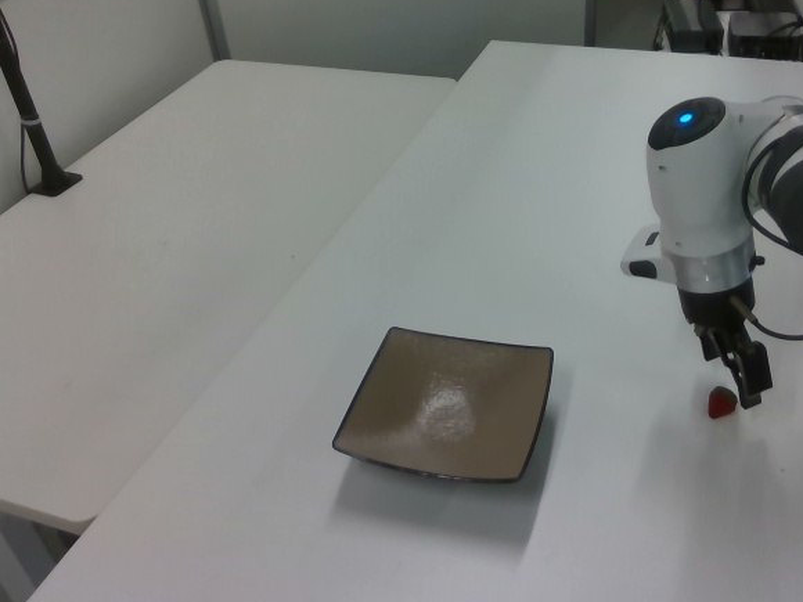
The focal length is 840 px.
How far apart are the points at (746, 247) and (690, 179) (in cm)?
11.0
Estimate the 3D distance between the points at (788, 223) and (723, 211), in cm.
6.7
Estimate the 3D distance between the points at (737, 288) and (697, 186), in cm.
14.5
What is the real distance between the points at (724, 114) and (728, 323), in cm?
23.0
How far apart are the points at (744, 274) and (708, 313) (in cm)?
5.8
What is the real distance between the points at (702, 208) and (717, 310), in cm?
13.6
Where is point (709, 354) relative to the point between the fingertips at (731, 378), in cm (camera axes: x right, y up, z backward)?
-1.6, 2.4, -3.0
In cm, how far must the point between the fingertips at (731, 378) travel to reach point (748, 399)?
5.9
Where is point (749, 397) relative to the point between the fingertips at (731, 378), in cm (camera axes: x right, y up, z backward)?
0.0, -1.4, 5.8
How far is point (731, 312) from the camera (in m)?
0.862
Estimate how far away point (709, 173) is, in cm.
75.8
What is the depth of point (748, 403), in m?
0.920
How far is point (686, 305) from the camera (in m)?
0.887
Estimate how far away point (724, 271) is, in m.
0.822
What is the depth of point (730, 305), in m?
0.857
